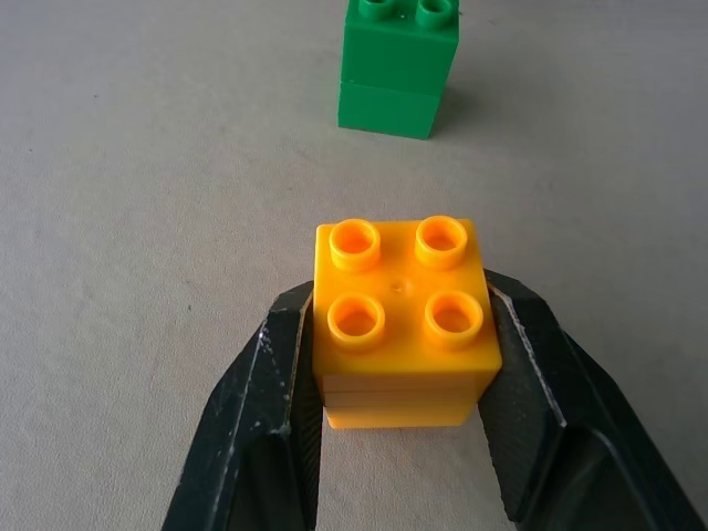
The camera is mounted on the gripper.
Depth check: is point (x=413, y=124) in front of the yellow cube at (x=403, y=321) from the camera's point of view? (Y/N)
N.
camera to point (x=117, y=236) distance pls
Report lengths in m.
Roughly 0.140 m.
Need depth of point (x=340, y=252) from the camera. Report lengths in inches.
Roughly 3.2 in.
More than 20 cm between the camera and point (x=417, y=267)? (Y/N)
N.
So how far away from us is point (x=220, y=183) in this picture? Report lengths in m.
Roughly 0.152 m.
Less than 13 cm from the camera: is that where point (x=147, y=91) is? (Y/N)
N.
